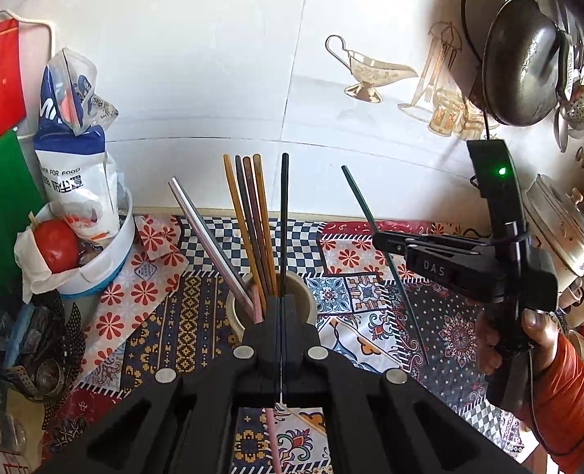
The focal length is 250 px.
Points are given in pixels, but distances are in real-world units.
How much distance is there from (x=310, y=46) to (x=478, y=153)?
0.224 meters

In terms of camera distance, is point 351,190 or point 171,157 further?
point 351,190

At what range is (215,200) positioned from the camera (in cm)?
38.7

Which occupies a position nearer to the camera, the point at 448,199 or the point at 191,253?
the point at 191,253

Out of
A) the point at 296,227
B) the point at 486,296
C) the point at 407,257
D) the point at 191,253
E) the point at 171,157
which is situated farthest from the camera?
the point at 296,227

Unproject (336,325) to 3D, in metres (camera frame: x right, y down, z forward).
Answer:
(0.064, 0.126, 0.342)

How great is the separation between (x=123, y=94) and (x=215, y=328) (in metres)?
0.338

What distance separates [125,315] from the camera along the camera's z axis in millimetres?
273

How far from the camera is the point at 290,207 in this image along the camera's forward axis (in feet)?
1.360

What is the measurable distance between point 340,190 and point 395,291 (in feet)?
0.639

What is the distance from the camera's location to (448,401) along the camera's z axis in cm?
26.6

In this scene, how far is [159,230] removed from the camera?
38.5cm

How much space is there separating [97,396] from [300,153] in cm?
43.7

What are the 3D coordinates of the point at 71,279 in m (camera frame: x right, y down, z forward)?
(-0.258, 0.049, 0.205)

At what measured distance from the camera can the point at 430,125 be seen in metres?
0.316

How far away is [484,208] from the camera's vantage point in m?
0.458

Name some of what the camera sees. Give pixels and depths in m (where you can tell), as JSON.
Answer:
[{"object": "tomato", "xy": [57, 246]}, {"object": "orange sleeve", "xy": [567, 385]}, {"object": "white bowl", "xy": [118, 259], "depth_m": 0.268}, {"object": "beige cup", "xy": [307, 296], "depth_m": 0.260}, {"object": "dark green chopstick", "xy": [368, 217]}, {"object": "dark pan", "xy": [526, 59]}]

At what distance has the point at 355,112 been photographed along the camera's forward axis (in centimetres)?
30.1
